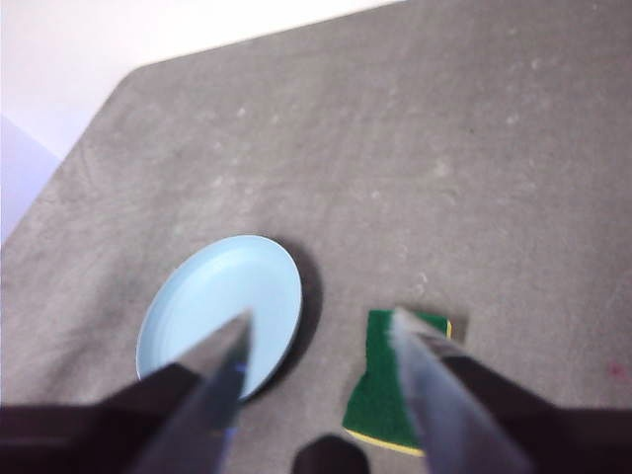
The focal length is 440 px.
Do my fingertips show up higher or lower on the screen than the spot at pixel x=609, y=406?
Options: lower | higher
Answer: higher
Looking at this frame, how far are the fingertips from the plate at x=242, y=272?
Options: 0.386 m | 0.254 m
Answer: 0.386 m
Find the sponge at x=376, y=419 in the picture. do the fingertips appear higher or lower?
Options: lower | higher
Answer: higher
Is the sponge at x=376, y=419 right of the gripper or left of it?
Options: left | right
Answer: right
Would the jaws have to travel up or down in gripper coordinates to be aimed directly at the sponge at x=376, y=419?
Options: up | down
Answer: down
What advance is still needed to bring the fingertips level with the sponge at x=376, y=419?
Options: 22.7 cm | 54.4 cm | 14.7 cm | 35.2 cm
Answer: 14.7 cm
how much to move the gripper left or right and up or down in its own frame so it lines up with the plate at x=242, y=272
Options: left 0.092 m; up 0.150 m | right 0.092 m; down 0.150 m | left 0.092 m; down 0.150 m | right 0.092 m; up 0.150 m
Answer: left 0.092 m; down 0.150 m
